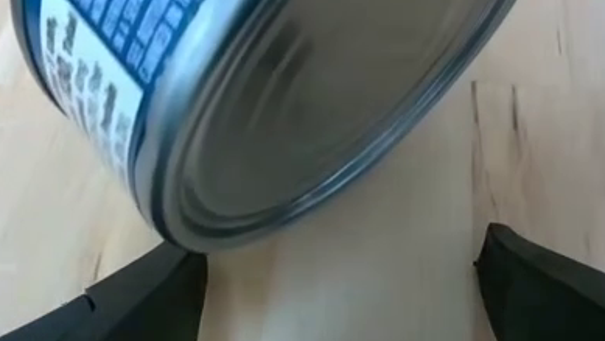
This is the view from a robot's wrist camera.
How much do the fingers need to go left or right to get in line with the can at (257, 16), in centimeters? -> left by 1.4 cm
